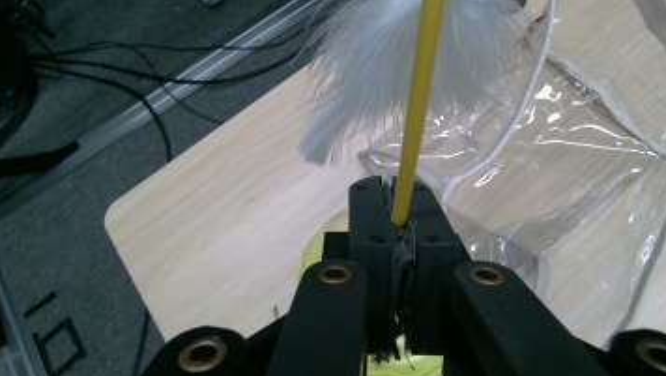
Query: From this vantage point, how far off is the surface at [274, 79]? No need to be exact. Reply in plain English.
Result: Measured from the camera, the surface at [274, 79] is 49 in away.
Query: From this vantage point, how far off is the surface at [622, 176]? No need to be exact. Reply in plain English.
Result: Measured from the camera, the surface at [622, 176] is 16 in away.
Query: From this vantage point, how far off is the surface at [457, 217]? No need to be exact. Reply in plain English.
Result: Measured from the camera, the surface at [457, 217] is 16 in away.
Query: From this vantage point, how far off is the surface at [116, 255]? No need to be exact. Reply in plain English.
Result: Measured from the camera, the surface at [116, 255] is 45 in away.
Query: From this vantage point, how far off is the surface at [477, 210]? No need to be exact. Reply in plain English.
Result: Measured from the camera, the surface at [477, 210] is 16 in away.
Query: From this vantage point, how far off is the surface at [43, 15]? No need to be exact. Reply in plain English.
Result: Measured from the camera, the surface at [43, 15] is 56 in away.
